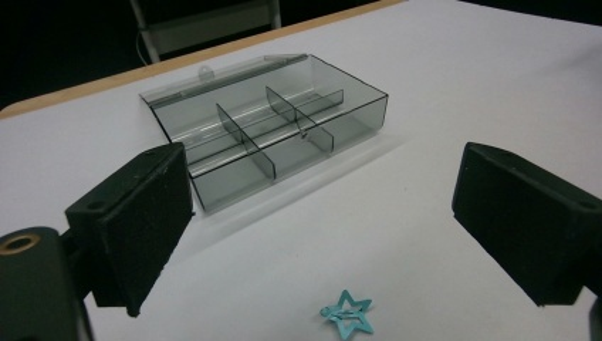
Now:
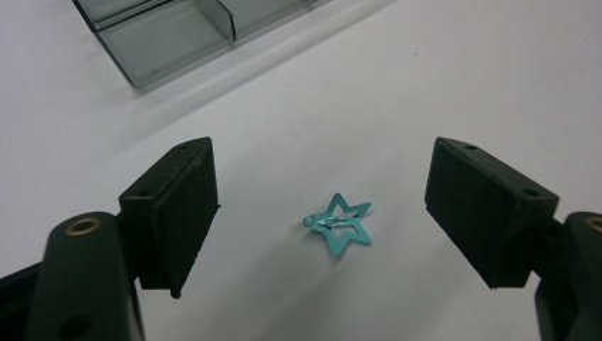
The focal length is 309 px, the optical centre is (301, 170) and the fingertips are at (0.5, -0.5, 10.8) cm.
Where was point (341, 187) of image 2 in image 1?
[349, 287]
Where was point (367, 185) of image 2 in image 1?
[369, 286]
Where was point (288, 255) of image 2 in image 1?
[308, 339]
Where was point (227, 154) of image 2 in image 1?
[266, 260]
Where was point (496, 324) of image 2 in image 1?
out of view
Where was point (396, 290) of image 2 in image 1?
out of view
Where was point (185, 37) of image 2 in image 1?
[241, 177]
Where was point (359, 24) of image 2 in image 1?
[364, 167]
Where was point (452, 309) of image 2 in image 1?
out of view
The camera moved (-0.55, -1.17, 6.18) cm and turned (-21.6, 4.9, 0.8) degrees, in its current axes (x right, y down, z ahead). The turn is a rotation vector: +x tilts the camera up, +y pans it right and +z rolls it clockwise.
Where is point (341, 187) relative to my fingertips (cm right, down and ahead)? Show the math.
Same point in image 1: (349, 287)
Lens distortion: small
With the camera's turn undone = (349, 287) rotated by (21.6, -4.9, -0.8) degrees = (320, 164)
Parallax in y = 164 - 187 = -23 px
Pixels from centre = 164 - 170 = -6 px
Depth = (focal length * move down - pixels from centre * move ahead) / parallax = (309 * (-1.17) - (-6) * 6.18) / (-23) = (-361.53 - (-37.08)) / (-23) = -324.45 / (-23) = 14.1 cm
Right of the camera = (x - centre x) * depth / focal length = (341 - 301) * 14.1 / 309 = 1.8 cm
Down from the camera = (y - centre y) * depth / focal length = (187 - 170) * 14.1 / 309 = 0.8 cm
From the fingertips = (right, down, depth) - fingertips = (1.8, 0.8, 14.1) - (0.5, -0.5, 10.8) = (1.3, 1.3, 3.3) cm
If I closed now, would that point be between the fingertips? no
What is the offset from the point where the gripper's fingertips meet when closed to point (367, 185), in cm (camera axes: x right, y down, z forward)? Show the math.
Same point in image 1: (369, 286)
Lens distortion: small
With the camera's turn undone = (369, 286) rotated by (21.6, -4.9, -0.8) degrees = (339, 163)
Parallax in x = 339 - 367 = -28 px
Pixels from centre = 339 - 301 = 38 px
Depth = (focal length * move right - pixels from centre * move ahead) / parallax = (309 * (-0.55) - 38 * 6.18) / (-28) = (-169.95 - 234.84) / (-28) = -404.79 / (-28) = 14.5 cm
Right of the camera = (x - centre x) * depth / focal length = (367 - 301) * 14.5 / 309 = 3.1 cm
Down from the camera = (y - centre y) * depth / focal length = (185 - 170) * 14.5 / 309 = 0.7 cm
From the fingertips = (right, down, depth) - fingertips = (3.1, 0.7, 14.5) - (0.5, -0.5, 10.8) = (2.6, 1.2, 3.7) cm
If I closed now, would that point be between the fingertips? no
